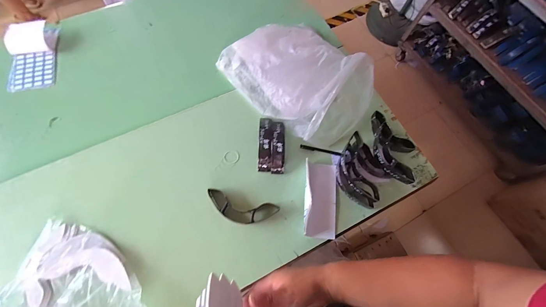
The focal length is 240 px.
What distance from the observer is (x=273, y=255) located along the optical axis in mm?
622

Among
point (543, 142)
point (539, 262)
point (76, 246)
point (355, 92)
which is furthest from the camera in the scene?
point (539, 262)

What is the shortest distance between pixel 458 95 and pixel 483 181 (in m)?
0.570

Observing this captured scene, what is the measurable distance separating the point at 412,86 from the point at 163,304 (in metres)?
1.823

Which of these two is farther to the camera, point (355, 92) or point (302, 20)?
point (302, 20)

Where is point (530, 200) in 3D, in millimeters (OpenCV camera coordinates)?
(1230, 222, 1154)

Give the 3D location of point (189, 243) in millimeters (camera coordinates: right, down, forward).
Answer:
(-225, 242, 651)

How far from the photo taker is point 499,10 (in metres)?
1.212

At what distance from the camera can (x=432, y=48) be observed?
1472mm

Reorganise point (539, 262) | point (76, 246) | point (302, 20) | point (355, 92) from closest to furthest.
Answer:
point (76, 246) < point (355, 92) < point (302, 20) < point (539, 262)

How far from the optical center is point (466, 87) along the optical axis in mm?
1426

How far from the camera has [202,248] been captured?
2.133 feet

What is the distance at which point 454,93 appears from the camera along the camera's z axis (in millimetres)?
1487

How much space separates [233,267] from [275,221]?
0.162 meters

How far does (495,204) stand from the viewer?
1.357 m

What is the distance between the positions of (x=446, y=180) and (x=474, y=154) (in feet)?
0.881

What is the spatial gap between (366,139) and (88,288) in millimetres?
827

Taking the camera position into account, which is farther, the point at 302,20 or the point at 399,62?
the point at 399,62

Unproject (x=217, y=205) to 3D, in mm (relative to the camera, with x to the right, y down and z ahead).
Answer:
(-146, 138, 636)

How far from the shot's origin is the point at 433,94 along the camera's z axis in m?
1.585

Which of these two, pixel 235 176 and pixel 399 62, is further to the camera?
pixel 399 62

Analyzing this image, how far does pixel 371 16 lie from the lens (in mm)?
1686

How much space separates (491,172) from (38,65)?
7.238 ft
